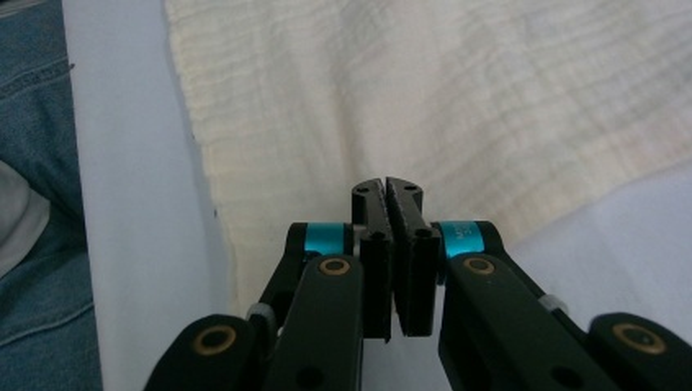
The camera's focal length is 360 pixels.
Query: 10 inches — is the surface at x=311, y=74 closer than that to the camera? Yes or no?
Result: Yes.
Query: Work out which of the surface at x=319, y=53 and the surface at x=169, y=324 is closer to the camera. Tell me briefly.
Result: Closer: the surface at x=169, y=324
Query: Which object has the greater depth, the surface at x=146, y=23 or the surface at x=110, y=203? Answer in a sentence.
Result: The surface at x=146, y=23 is further away.
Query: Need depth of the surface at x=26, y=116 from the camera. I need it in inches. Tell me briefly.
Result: About 10.4 inches from the camera.
